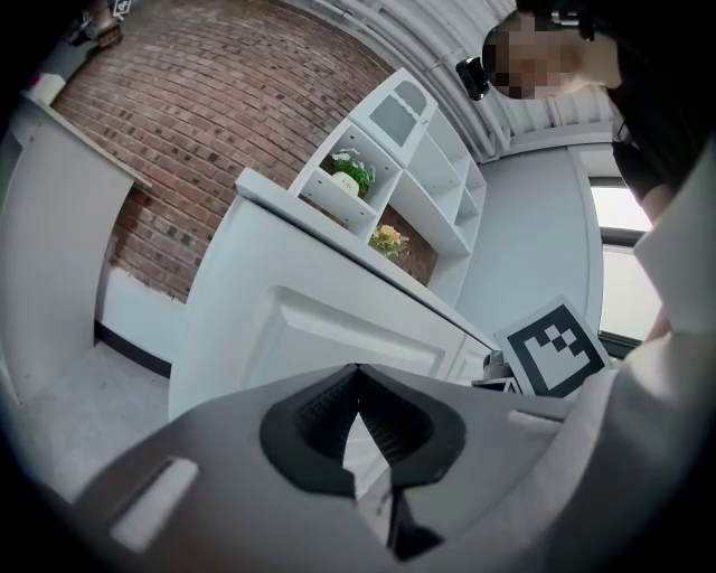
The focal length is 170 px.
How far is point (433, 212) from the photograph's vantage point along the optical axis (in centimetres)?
77.8

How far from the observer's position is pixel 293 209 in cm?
11.7

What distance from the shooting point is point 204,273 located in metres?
0.099

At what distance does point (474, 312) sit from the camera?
114.6cm

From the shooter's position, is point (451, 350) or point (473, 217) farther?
point (473, 217)

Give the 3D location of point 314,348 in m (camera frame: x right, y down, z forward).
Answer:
(-0.039, 0.060, 0.146)

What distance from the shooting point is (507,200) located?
1184 millimetres

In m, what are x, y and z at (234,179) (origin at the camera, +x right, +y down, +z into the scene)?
(-0.526, -0.444, 0.563)

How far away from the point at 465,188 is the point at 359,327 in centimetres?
114.2

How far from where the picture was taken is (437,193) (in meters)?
0.961

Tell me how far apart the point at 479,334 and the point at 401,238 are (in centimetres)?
45.1

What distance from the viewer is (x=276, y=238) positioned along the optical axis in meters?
0.118

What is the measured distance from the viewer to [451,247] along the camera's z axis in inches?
39.45

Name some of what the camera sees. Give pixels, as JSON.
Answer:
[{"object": "brick wall", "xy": [190, 122]}]

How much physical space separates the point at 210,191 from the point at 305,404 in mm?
868

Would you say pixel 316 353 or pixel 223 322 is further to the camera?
pixel 316 353

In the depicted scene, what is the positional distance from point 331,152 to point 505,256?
142.4 cm

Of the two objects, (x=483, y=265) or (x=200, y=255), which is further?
(x=483, y=265)
